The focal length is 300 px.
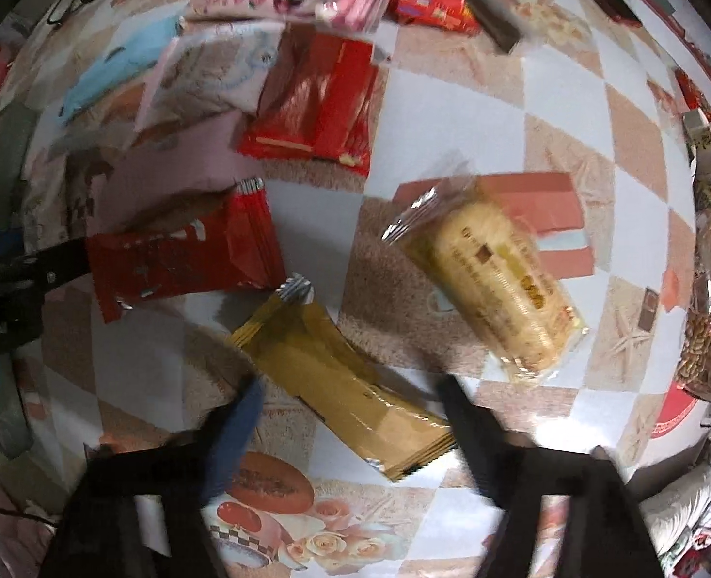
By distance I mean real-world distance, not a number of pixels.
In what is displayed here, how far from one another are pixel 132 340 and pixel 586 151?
0.789 feet

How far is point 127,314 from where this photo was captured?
4.35 inches

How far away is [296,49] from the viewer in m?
0.087

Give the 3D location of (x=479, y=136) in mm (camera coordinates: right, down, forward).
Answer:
(51, -63, 105)

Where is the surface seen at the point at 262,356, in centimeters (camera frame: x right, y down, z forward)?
(-3.5, 2.6, 10.8)

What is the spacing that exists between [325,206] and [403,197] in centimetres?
2.9

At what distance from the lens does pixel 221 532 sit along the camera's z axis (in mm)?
122

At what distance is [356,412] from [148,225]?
0.372 feet

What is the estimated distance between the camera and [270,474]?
0.390 ft

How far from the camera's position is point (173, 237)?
0.305 feet

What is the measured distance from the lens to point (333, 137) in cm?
9.3

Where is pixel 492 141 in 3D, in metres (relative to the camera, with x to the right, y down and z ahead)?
(0.057, -0.062, 0.105)

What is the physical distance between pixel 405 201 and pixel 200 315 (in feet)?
0.306

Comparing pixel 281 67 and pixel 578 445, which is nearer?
pixel 281 67

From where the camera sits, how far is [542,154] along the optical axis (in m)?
0.105

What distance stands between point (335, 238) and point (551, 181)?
9.8 cm

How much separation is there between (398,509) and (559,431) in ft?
0.310

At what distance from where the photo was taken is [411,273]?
111 mm

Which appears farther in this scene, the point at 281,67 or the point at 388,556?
the point at 388,556

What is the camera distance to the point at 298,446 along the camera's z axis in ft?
0.385
